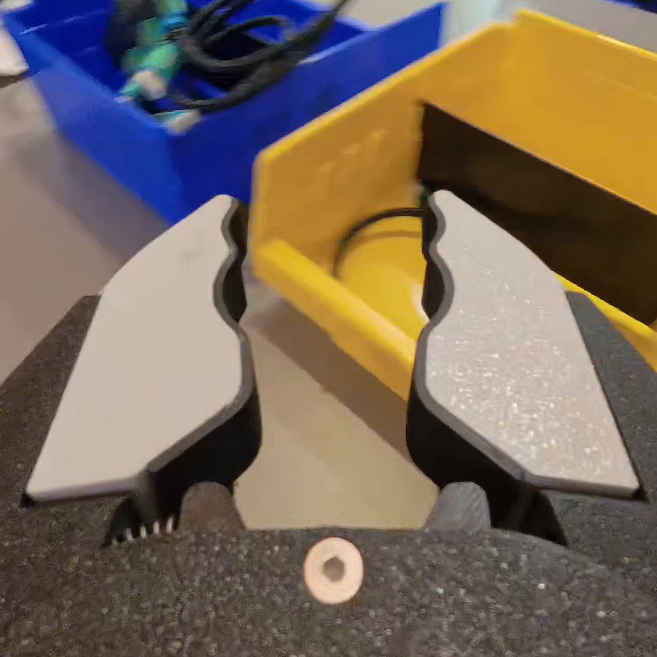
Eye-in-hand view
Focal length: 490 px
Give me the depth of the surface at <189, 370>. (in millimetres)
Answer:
79 mm
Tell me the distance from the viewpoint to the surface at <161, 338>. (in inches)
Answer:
3.3 in
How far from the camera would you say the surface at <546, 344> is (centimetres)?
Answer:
8.2 cm
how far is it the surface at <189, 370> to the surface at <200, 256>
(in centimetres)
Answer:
3.0 cm
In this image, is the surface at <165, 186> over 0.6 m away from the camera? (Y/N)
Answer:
N
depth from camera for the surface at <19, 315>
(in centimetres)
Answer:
29.5 cm
